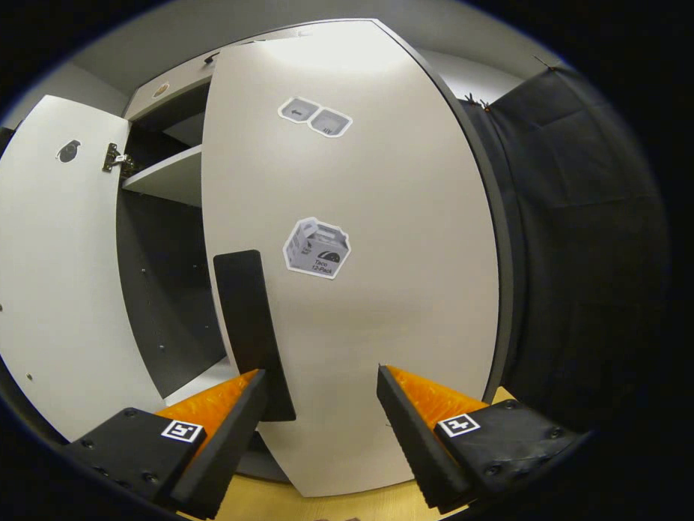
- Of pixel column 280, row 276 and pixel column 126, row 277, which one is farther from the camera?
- Pixel column 126, row 277
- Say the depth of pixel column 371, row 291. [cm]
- 18.8 centimeters
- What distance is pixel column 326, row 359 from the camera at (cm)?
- 18.5 centimeters
